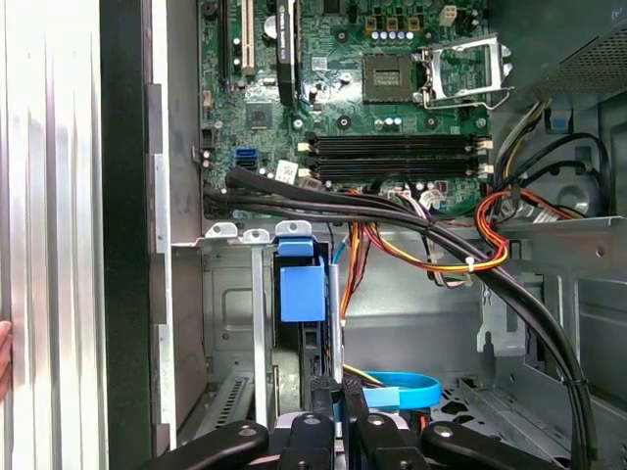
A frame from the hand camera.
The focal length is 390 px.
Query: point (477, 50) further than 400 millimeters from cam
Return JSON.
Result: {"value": false}
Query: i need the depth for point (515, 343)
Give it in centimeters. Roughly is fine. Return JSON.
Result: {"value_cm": 29}
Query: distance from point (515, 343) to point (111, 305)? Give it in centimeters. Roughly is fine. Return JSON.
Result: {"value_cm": 27}
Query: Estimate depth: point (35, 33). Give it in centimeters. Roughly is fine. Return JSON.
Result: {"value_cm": 34}
